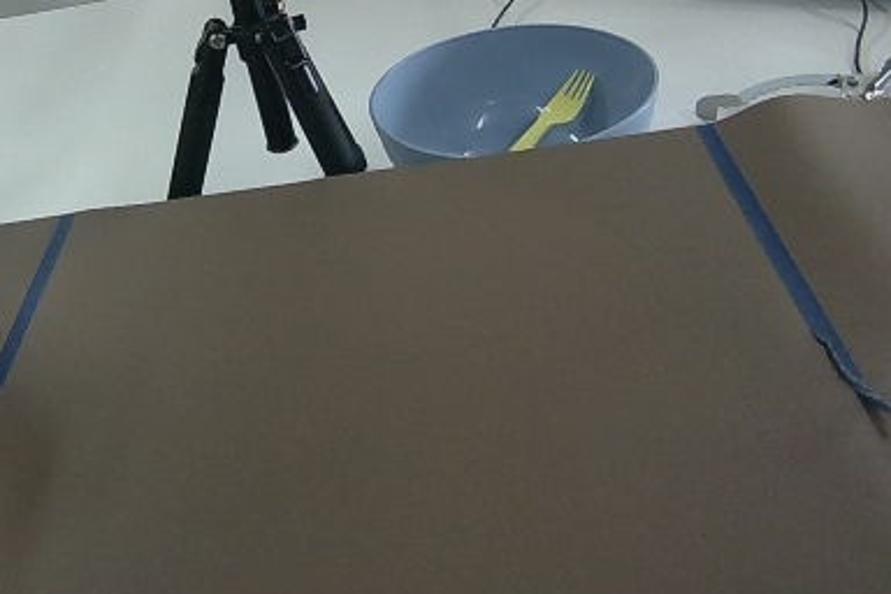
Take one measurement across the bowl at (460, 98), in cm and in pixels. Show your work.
Real span ≈ 19.5 cm
Edges: (369, 110), (654, 68)
Apparent span = √((654 - 369)² + (110 - 68)²) = 288 px
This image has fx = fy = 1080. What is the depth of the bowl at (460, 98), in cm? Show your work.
Depth = focal length · real span / apparent span = 1080 · 19.5 / 288 = 73.1 cm
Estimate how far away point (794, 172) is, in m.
0.58
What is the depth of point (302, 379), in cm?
51.7
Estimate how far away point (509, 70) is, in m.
0.81
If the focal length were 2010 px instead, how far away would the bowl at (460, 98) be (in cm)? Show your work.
Depth = focal length · real span / apparent span = 2010 · 19.5 / 288 = 136.1 cm
